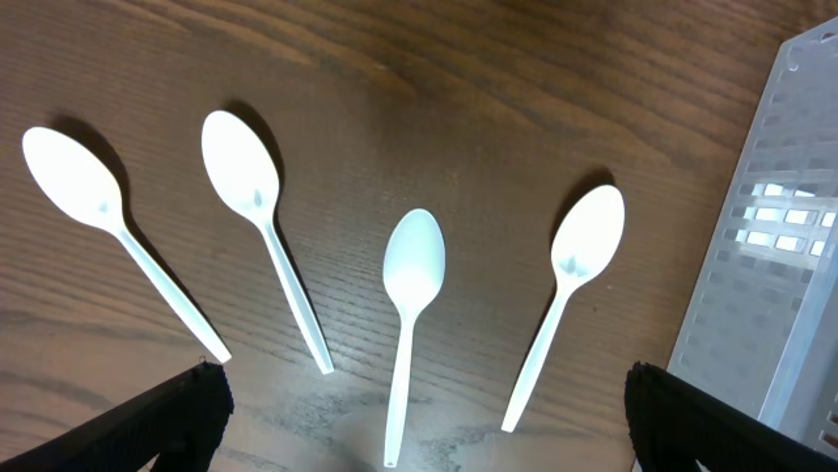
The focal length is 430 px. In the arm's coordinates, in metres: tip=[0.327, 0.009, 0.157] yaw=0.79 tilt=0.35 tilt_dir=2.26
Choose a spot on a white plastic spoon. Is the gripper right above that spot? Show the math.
White plastic spoon: pixel (414, 257)
Where the gripper would land: (409, 264)
Gap right in the picture: about 0.003 m
Gap up in the picture: about 0.004 m
Picture right, in the arm's axes = (cos(yaw), sin(yaw)) = (cos(0.79), sin(0.79)) = (0.704, 0.710)
Picture up, in the arm's axes = (-sin(yaw), cos(yaw)) = (-0.710, 0.704)
Move = gap right * picture right + gap up * picture up = 0.003 * (0.704, 0.710) + 0.004 * (-0.710, 0.704) = (-0.001, 0.005) m
New position = tip + move = (0.327, 0.009) + (-0.001, 0.005) = (0.326, 0.014) m
Length of the move = sqrt((-0.001)^2 + 0.005^2) = 0.005 m
Lined up (within 0.02 m)? 0.005 < 0.02, so yes
